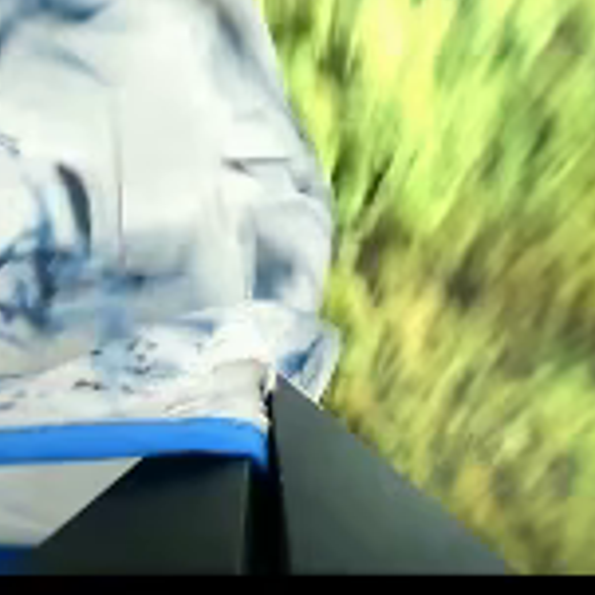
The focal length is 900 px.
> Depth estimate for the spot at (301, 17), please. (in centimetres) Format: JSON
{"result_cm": 35.5}
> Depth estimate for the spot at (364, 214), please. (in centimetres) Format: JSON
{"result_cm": 37.1}
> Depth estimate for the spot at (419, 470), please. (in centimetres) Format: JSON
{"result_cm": 39.3}
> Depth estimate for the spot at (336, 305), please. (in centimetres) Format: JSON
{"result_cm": 37.9}
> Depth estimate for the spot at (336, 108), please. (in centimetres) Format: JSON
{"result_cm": 36.2}
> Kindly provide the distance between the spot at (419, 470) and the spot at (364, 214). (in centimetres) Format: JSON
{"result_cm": 11.4}
